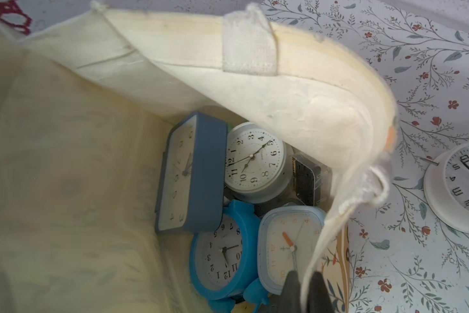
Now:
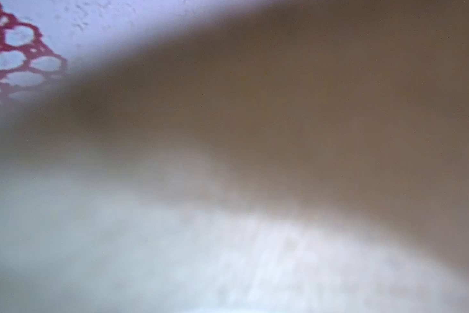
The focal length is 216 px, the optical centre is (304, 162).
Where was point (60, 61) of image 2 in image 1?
[24, 19]
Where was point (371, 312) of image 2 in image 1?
moved
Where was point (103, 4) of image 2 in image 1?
out of view
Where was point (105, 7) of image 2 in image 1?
out of view
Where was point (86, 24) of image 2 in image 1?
out of view
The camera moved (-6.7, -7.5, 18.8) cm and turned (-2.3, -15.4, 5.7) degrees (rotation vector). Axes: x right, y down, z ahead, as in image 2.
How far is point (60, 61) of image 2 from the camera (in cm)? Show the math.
Match in image 1: (24, 19)
Lens distortion: small, but non-square pixels can throw off triangulation
Depth by eye ~ 26.3 cm
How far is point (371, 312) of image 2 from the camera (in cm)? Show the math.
Match in image 1: it moved, so can't triangulate
Depth by eye ~ 7.2 cm
